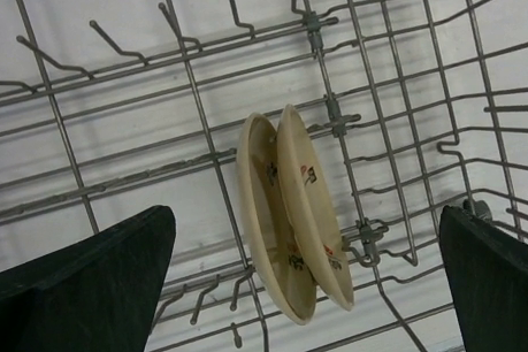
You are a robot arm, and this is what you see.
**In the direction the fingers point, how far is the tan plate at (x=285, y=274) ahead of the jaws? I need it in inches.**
1.4

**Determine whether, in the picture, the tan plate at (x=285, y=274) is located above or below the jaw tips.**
below

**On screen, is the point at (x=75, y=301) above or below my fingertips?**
below

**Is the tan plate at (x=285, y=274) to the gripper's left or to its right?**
left

